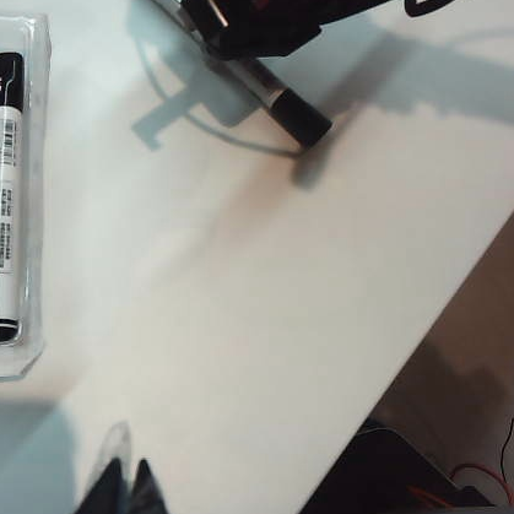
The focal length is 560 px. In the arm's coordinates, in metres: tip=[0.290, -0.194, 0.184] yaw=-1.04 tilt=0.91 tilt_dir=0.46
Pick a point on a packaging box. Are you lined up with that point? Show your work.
Packaging box: at (31, 185)
Going straight down, the gripper lands at: (124, 489)
Error right in the image ≈ -0.051 m
Error up in the image ≈ 0.127 m
Image right, in the arm's axes = (cos(yaw), sin(yaw)) = (cos(-1.04), sin(-1.04)) = (0.506, -0.862)
Image up, in the arm's axes = (-sin(yaw), cos(yaw)) = (0.862, 0.506)
Move = error right * image right + error up * image up = -0.051 * (0.506, -0.862) + 0.127 * (0.862, 0.506) = (0.084, 0.108) m
Goal = tip + move = (0.290, -0.194) + (0.084, 0.108) = (0.374, -0.086) m
Distance to move = sqrt(0.084^2 + 0.108^2) = 0.137 m
Lined up (within 0.02 m)? 0.137 >= 0.02, so no
